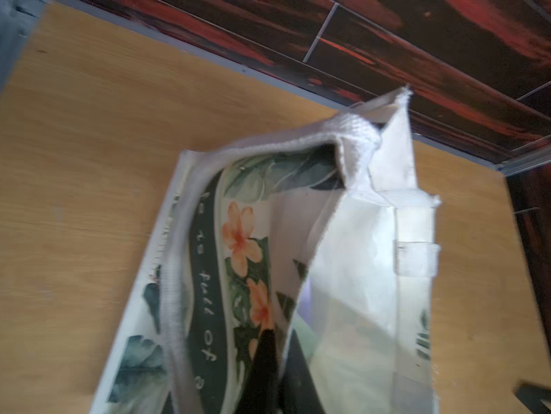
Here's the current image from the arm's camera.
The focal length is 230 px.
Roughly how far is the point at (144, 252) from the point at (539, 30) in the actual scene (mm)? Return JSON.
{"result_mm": 681}
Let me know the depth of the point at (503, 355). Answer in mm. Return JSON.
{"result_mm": 519}
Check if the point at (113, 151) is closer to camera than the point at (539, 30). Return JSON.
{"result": true}
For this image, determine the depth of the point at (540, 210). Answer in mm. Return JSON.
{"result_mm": 674}
